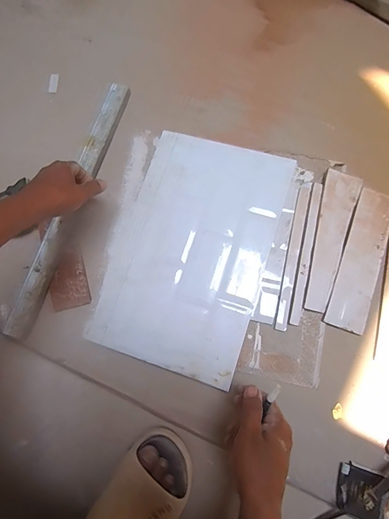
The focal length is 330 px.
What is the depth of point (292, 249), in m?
0.546
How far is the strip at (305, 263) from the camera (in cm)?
54.5
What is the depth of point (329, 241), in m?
0.549
